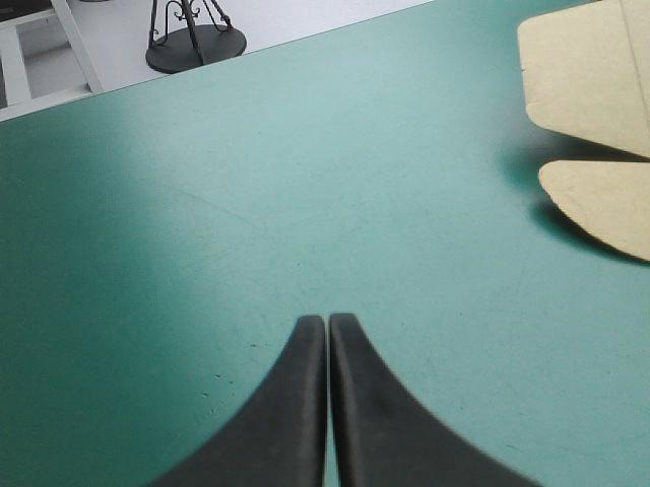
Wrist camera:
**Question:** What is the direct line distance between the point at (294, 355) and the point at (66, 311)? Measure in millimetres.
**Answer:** Estimated: 336 mm.

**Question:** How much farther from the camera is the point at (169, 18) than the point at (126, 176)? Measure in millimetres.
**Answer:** Roughly 2168 mm.

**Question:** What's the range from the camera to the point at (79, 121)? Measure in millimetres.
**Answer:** Looks like 567 mm.

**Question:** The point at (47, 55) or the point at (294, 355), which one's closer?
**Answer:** The point at (294, 355) is in front.

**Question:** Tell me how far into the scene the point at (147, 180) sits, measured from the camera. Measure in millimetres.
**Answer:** 480 mm from the camera.

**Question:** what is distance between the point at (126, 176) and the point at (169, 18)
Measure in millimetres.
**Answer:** roughly 2468 mm

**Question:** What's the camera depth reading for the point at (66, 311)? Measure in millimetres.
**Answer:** It's 373 mm away.

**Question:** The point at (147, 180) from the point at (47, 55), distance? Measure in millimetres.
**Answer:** Around 2396 mm, point to point.

